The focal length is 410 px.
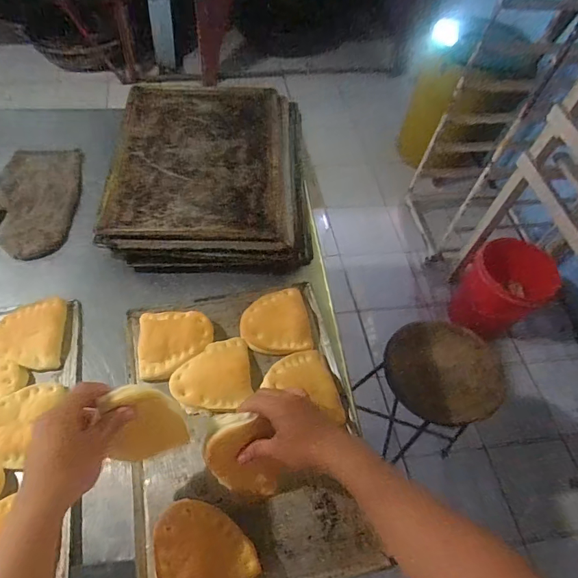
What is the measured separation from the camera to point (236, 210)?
773 mm

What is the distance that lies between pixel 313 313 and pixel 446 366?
516 mm

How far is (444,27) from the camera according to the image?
6.541 feet

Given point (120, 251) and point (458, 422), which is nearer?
point (120, 251)

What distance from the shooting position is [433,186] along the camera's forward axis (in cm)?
195.7

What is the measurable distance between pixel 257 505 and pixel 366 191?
204.5 cm

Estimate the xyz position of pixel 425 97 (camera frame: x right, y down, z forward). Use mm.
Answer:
(604, -843, 2039)

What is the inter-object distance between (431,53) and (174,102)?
154.5 centimetres

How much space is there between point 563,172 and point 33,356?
149.0 cm

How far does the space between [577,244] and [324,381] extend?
1.01 metres

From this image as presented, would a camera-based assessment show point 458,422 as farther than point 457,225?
No

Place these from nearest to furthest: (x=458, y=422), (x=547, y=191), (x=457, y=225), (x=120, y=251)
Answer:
(x=120, y=251) → (x=458, y=422) → (x=547, y=191) → (x=457, y=225)

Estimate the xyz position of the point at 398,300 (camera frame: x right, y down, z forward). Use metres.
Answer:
(0.544, 0.069, 2.148)

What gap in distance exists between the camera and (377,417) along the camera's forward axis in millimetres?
1394

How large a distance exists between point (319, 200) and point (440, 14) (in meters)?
0.90

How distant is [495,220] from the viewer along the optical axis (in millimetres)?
1633

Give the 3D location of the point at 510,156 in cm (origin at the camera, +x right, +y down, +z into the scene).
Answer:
(75.3, -44.2, 155.4)

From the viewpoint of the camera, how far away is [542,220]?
2.00 meters

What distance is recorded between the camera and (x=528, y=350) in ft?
5.69

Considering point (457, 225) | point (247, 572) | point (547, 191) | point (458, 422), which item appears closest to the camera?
point (247, 572)

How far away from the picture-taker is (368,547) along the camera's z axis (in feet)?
1.64

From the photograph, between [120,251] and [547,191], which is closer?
[120,251]

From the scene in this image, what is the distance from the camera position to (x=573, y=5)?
1.66 meters
